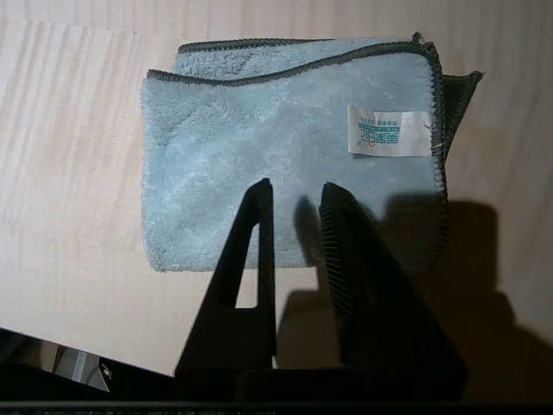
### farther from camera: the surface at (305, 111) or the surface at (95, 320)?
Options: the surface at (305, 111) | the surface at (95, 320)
the surface at (95, 320)

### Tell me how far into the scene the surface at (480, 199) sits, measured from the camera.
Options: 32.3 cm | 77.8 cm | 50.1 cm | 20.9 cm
20.9 cm

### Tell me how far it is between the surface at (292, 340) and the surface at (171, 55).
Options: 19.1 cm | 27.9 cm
19.1 cm

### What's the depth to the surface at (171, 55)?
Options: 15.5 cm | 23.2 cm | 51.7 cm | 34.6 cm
23.2 cm

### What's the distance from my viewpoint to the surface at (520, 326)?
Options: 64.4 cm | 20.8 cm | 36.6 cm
20.8 cm

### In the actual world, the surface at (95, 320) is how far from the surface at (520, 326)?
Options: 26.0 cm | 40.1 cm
26.0 cm

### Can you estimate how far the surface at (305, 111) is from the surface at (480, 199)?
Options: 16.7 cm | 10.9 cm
10.9 cm

